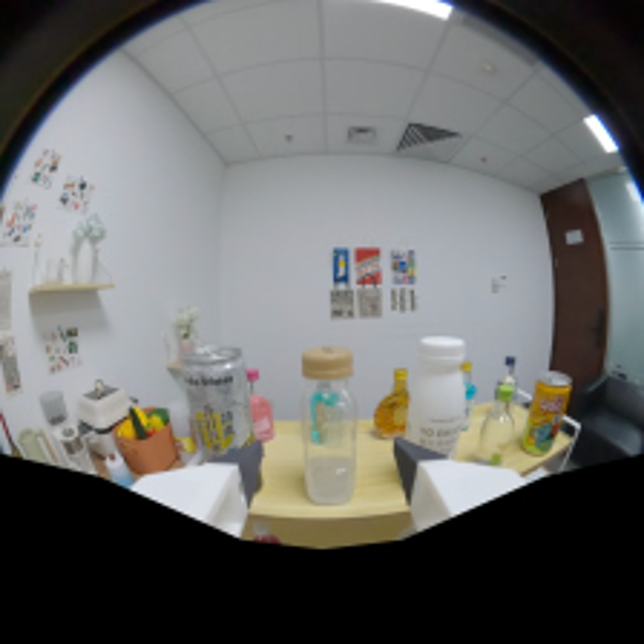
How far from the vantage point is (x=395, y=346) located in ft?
6.650

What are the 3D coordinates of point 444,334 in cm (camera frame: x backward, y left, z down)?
(-200.8, -106.1, 9.7)

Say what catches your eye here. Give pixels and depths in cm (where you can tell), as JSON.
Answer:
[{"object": "yellow can", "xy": [547, 412]}, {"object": "clear pitcher", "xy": [211, 401]}, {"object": "amber bottle", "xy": [392, 403], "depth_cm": 29.8}, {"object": "white jar", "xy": [441, 392], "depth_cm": 17.7}, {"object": "yellow table", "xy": [332, 521]}, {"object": "wooden lid", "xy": [329, 363], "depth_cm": 17.6}]

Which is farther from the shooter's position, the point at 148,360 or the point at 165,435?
the point at 148,360

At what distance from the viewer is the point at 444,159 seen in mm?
1773

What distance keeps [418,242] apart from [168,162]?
6.471 feet

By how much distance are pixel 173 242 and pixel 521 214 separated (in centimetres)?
322.6

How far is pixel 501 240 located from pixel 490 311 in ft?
2.456

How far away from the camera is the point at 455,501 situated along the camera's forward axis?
0.056 metres

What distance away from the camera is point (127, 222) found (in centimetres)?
83.1

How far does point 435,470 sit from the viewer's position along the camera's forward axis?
8.0cm

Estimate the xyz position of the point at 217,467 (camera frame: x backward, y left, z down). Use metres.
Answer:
(-0.087, 0.045, 0.061)

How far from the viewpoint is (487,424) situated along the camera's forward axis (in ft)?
0.648

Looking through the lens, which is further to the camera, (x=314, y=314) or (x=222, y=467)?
(x=314, y=314)

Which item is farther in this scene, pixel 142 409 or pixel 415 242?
pixel 415 242

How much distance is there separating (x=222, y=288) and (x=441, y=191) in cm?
215.2

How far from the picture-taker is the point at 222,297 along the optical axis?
202.1cm

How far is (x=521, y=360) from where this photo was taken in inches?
79.40
